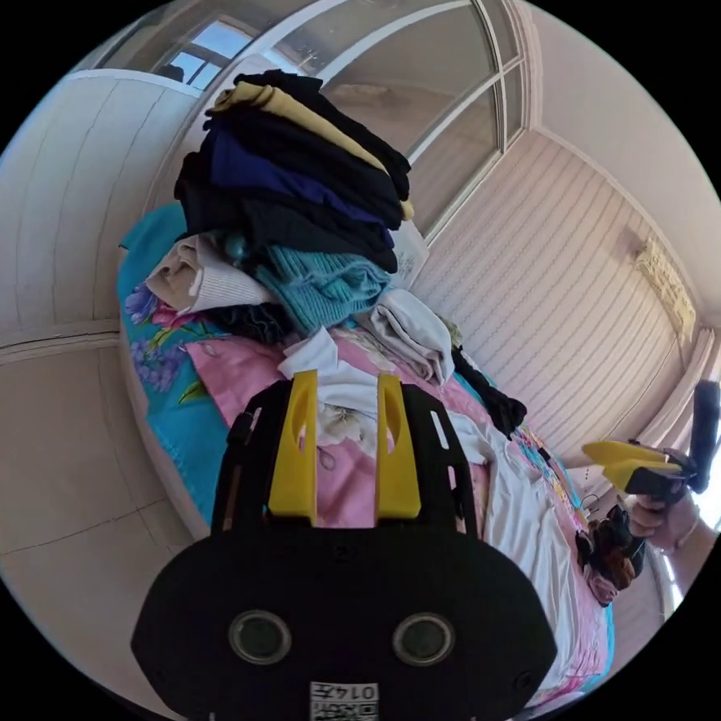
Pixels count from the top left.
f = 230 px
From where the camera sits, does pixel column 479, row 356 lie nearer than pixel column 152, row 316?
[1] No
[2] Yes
1
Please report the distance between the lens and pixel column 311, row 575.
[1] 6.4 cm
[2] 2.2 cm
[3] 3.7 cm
3
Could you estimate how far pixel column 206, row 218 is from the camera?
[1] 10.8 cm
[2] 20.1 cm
2
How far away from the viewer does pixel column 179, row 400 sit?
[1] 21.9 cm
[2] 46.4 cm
1
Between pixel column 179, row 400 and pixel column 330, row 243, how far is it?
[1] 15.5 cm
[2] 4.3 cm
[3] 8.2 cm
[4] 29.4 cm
4
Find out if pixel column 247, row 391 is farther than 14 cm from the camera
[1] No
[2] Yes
2
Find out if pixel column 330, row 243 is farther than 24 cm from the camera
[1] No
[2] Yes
2
